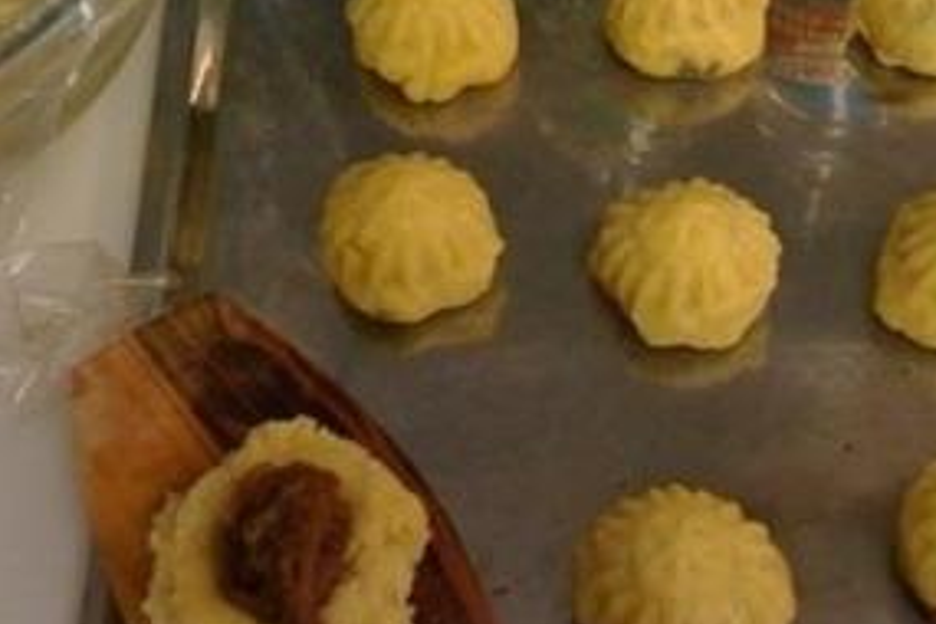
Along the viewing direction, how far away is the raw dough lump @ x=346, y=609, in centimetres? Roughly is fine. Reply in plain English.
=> Seen from the camera, the raw dough lump @ x=346, y=609 lies at a depth of 60 cm.
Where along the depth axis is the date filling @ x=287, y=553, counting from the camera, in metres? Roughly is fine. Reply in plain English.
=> The estimated depth of the date filling @ x=287, y=553 from the camera is 0.59 m.
